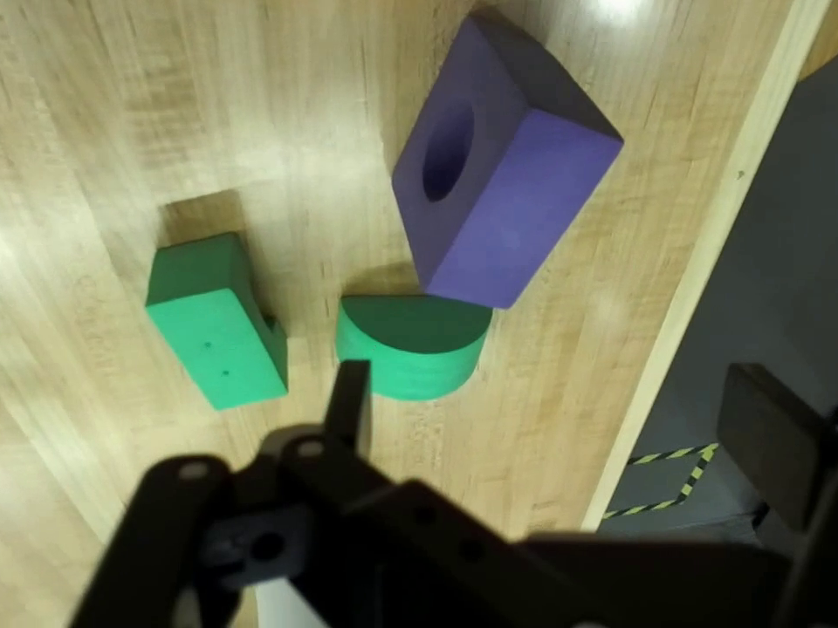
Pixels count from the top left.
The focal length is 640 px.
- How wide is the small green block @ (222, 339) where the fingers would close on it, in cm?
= 4.0
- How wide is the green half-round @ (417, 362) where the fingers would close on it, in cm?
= 7.4
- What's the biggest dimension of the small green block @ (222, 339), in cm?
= 8.1
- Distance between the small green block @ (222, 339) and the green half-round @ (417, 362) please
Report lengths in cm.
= 8.9
